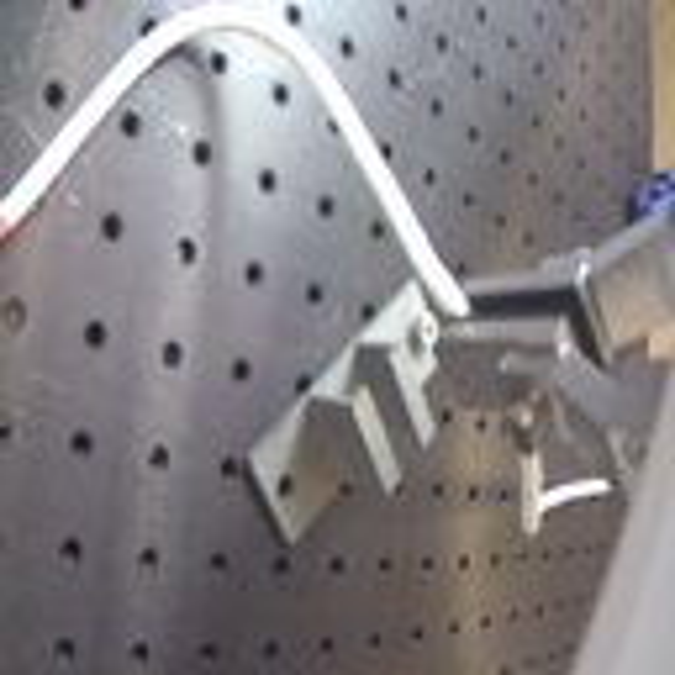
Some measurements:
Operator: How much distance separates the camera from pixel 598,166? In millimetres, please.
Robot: I'd estimate 327mm.
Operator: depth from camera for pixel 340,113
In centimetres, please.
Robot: Maybe 16.8cm.
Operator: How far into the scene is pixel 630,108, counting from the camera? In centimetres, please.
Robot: Looks like 35.9cm.
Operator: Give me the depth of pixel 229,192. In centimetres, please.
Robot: About 18.1cm from the camera.
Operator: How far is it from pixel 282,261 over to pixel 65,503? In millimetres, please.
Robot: My estimate is 96mm.
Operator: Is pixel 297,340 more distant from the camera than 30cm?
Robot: nope
